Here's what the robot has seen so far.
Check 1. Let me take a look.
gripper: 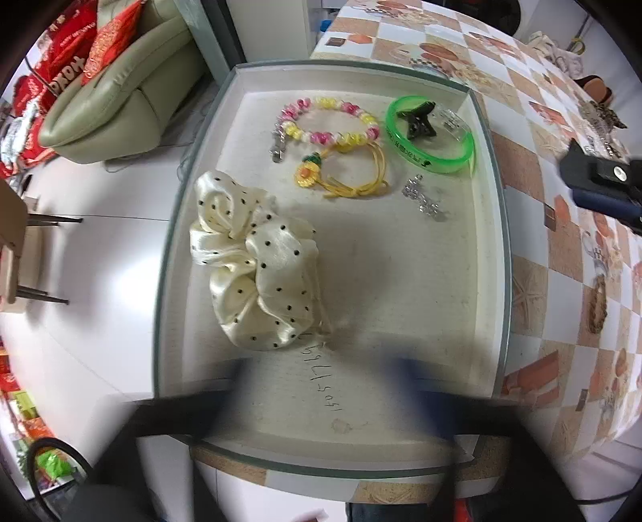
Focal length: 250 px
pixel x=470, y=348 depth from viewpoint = 145 mm
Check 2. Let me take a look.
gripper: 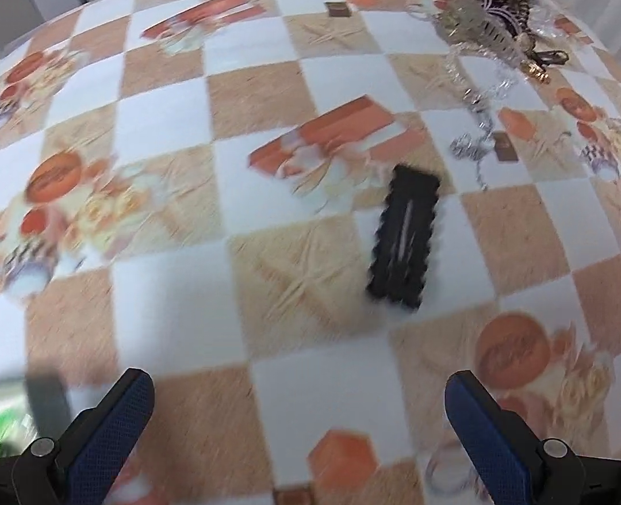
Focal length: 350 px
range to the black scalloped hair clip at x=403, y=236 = 174 mm
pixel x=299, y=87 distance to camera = 217 mm
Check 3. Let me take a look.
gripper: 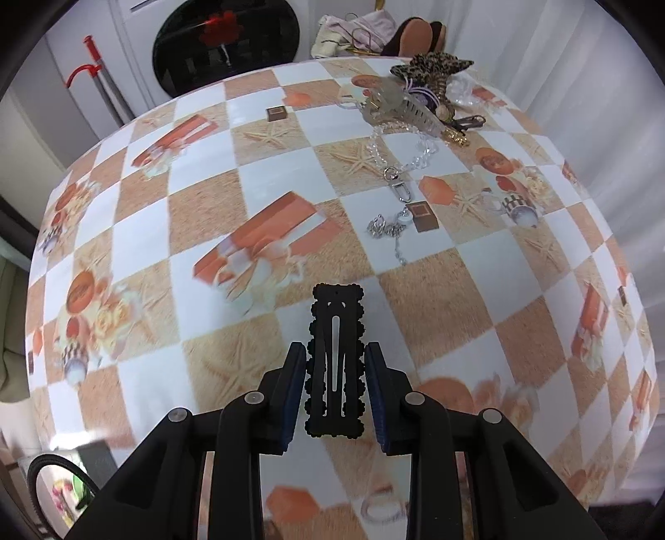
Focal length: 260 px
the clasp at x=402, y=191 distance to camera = 185 mm
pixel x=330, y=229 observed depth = 170 mm
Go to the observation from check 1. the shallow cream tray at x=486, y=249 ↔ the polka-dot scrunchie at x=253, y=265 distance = 151 mm
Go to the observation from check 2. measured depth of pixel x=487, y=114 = 220 mm
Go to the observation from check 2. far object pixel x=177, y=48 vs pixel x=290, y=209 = pixel x=177, y=48
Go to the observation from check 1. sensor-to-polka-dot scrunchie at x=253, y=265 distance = 127 mm
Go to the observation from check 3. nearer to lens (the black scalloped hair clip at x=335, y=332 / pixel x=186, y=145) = the black scalloped hair clip at x=335, y=332
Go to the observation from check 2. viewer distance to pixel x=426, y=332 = 165 mm
